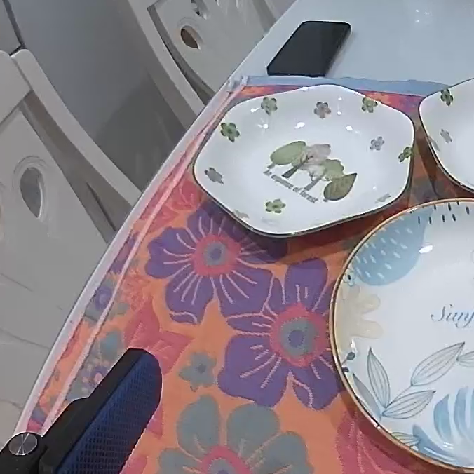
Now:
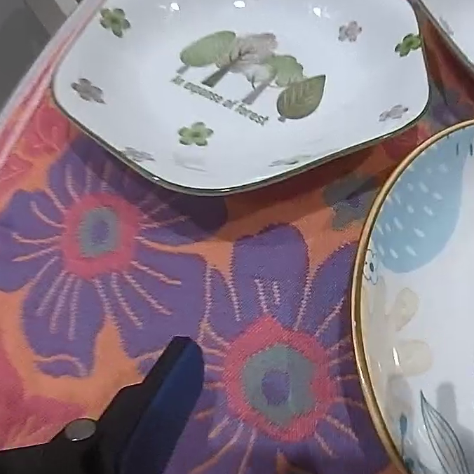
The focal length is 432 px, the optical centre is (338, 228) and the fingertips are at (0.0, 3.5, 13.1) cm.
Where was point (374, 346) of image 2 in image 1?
[342, 315]
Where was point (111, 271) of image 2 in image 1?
[220, 274]
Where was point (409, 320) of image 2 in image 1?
[371, 311]
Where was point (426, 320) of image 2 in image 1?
[383, 312]
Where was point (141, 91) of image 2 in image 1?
[245, 177]
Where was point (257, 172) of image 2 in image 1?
[305, 226]
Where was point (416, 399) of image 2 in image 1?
[366, 352]
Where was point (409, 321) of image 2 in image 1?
[371, 311]
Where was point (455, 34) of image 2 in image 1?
[452, 141]
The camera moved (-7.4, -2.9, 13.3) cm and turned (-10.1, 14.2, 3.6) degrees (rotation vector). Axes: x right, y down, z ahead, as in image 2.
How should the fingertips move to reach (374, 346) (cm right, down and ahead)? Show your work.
In image 1: (342, 315)
Lens distortion: small
With the camera's turn undone = (342, 315) rotated by (10.1, -14.2, -3.6) degrees = (237, 242)
Parallax in x = 237 - 374 = -137 px
Pixels from centre = 237 - 338 = -101 px
Depth = (focal length * move right - pixels from centre * move ahead) / parallax = (432 * (-7.4) - (-101) * 13.3) / (-137) = (-3196.8 - (-1343.3)) / (-137) = -1853.5 / (-137) = 13.5 cm
Right of the camera = (x - centre x) * depth / focal length = (374 - 338) * 13.5 / 432 = 1.1 cm
Down from the camera = (y - centre y) * depth / focal length = (346 - 228) * 13.5 / 432 = 3.7 cm
Offset = (right, down, depth) - fingertips = (1.1, 3.7, 13.5) - (0.0, 3.5, 13.1) = (1.1, 0.2, 0.4) cm
Between the fingers? yes
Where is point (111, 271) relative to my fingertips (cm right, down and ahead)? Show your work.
In image 1: (220, 274)
Lens distortion: noticeable, but triangulation still works here
With the camera's turn undone = (220, 274) rotated by (10.1, -14.2, -3.6) degrees = (96, 210)
Parallax in y = 210 - 271 = -61 px
Pixels from centre = 210 - 228 = -18 px
Depth = (focal length * move down - pixels from centre * move ahead) / parallax = (432 * (-2.9) - (-18) * 13.3) / (-61) = (-1252.8 - (-239.4)) / (-61) = -1013.4 / (-61) = 16.6 cm
Right of the camera ~ -9.7 cm
Down from the camera ~ 1.8 cm
Offset = (right, down, depth) - fingertips = (-9.7, 1.8, 16.6) - (0.0, 3.5, 13.1) = (-9.7, -1.7, 3.5) cm
Between the fingers? no
